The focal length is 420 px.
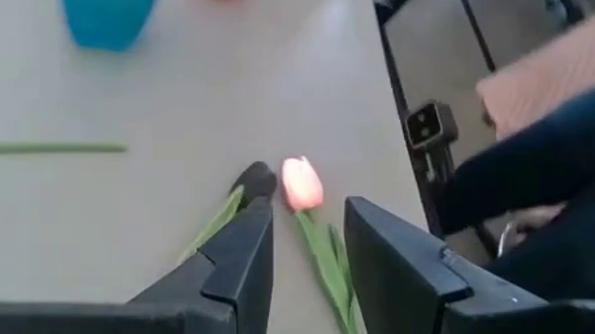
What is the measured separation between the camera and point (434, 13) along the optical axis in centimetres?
259.3

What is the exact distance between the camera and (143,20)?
0.312 meters

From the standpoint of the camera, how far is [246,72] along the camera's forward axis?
0.415 metres

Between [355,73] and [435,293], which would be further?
[355,73]

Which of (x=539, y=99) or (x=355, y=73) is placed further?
(x=539, y=99)

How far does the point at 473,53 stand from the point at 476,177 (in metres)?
2.359

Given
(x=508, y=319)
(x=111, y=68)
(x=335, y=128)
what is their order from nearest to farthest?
(x=508, y=319) < (x=111, y=68) < (x=335, y=128)

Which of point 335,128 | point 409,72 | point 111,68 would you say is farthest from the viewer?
point 409,72

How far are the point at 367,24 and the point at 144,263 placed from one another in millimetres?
409

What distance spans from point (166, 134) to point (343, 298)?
0.644ft

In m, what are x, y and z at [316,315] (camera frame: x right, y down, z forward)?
(0.014, 0.118, 0.342)

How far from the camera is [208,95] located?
1.248ft

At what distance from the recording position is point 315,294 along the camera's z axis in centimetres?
34.9

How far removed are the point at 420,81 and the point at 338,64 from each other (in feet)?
6.010

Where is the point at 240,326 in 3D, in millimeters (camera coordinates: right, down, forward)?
(-8, 23, 61)

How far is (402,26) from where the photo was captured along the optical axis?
2.350m

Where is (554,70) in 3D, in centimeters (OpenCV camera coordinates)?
(118.1, -44.6, 198.9)

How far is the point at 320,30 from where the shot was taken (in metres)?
0.496

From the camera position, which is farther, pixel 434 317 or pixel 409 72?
pixel 409 72

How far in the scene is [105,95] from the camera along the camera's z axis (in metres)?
0.332

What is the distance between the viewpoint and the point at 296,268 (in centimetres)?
35.1

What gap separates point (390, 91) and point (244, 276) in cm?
46.9

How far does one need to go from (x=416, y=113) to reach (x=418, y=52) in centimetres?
198.4
